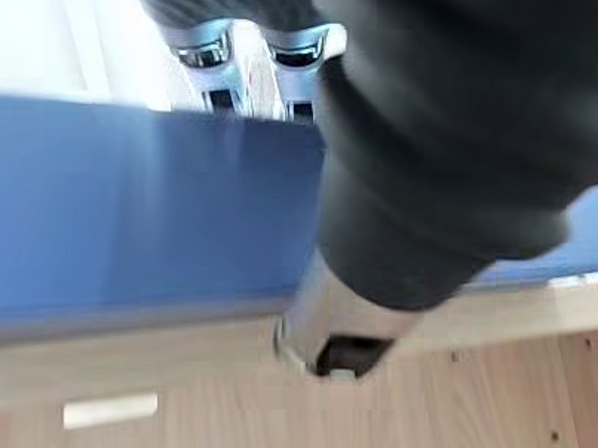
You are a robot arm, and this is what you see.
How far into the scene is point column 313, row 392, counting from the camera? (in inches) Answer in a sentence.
In camera coordinates, point column 313, row 392 has a depth of 13.9 inches.
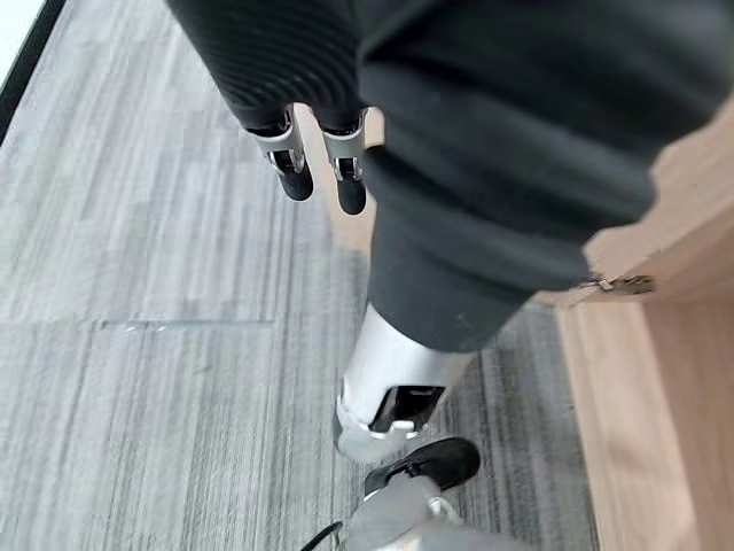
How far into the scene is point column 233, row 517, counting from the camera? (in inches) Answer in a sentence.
In camera coordinates, point column 233, row 517 has a depth of 22.2 inches.
